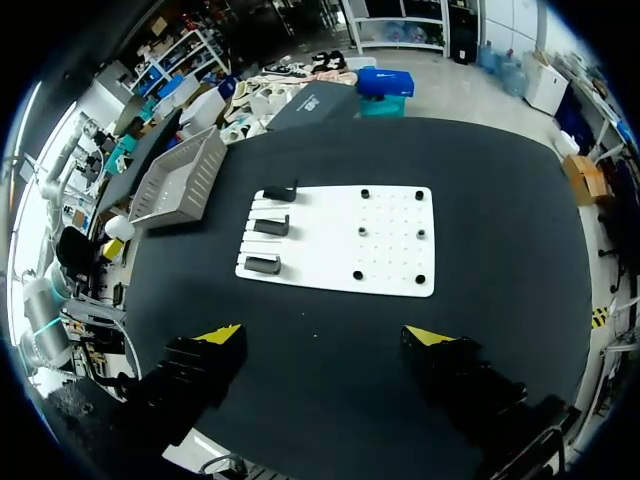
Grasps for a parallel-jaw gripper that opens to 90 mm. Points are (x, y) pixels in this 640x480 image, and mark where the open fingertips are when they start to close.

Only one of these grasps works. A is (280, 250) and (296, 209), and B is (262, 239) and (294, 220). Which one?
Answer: A

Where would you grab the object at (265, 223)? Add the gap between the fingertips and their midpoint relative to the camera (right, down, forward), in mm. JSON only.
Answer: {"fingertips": [[275, 243], [280, 218]], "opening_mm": 41, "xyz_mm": [-72, -32, 320]}

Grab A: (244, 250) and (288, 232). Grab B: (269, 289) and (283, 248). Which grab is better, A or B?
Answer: B

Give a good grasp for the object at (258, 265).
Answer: [[266, 281], [271, 253]]

